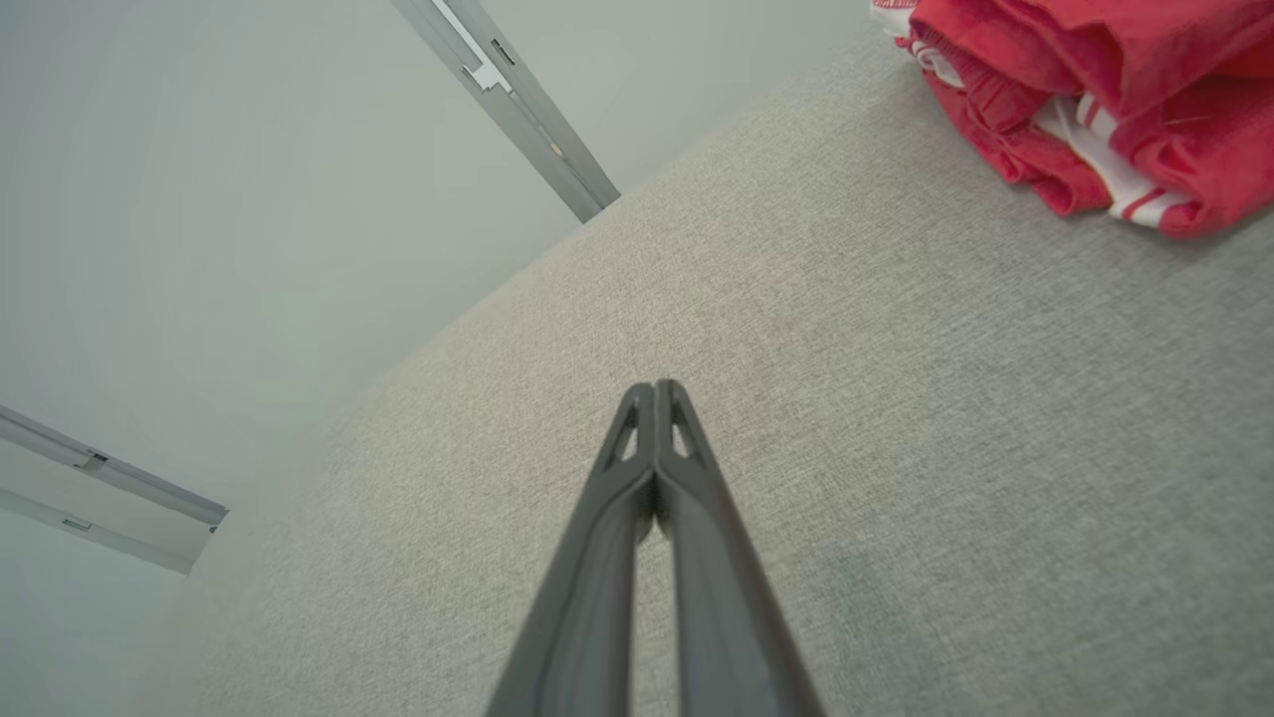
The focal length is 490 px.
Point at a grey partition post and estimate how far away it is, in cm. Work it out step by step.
Position in the image: (458, 31)
Endpoints: (488, 114), (532, 76)
Apparent size = sqrt((532 - 488)^2 + (114 - 76)^2) = 58 px
Actual size: about 7.6 cm
Distance = focal length * actual size / apparent size = 490 * 7.6 / 58 = 64.2 cm
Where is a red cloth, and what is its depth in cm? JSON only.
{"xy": [1169, 58], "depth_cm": 12.1}
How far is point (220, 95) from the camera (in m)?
0.58
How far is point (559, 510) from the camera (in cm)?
21.8
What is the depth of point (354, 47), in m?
0.58
